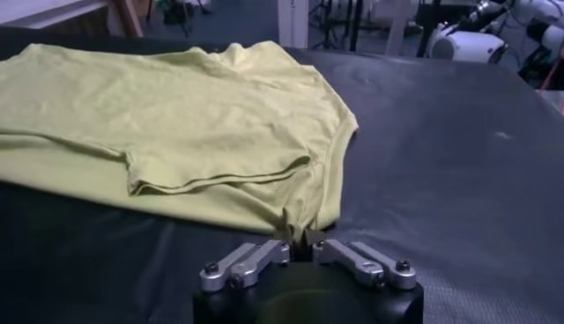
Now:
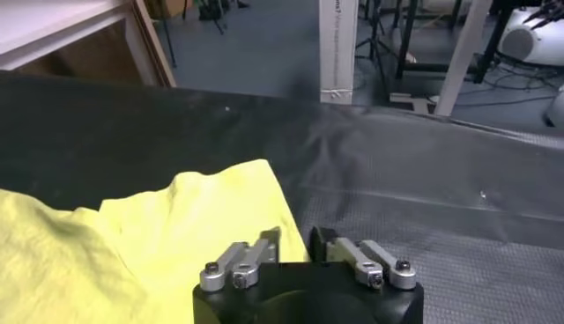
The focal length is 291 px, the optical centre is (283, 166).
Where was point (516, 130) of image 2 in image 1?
[392, 57]
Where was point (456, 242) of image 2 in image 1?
[350, 95]
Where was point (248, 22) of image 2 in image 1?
[213, 27]
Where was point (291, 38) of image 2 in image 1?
[253, 42]
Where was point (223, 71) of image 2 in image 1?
hidden
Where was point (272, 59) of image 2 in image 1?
hidden
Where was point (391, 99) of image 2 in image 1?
hidden
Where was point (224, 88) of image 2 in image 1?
hidden
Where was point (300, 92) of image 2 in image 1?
hidden
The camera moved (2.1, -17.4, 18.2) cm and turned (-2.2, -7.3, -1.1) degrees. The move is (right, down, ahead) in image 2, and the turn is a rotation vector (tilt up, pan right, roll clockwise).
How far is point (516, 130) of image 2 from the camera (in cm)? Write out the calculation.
In image 1: (392, 57)
Lens distortion: small
With the camera's turn undone = (392, 57) rotated by (2.2, 7.3, 1.1) degrees = (441, 40)
Shift in y = 40 − 130 = -90 px
Pixels from centre = 40 − 166 = -126 px
Depth = (focal length × move down − pixels from centre × move ahead) / shift = (291 × (-17.4) − (-126) × 18.2) / (-90) = (-5063.4 − (-2293.2)) / (-90) = -2770.2 / (-90) = 30.8 cm
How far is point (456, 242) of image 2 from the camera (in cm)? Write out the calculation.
In image 1: (350, 95)
Lens distortion: small
With the camera's turn undone = (350, 95) rotated by (2.2, 7.3, 1.1) degrees = (393, 82)
Shift in y = 82 − 242 = -160 px
Pixels from centre = 82 − 166 = -84 px
Depth = (focal length × move down − pixels from centre × move ahead) / shift = (291 × (-17.4) − (-84) × 18.2) / (-160) = (-5063.4 − (-1528.8)) / (-160) = -3534.6 / (-160) = 22.1 cm
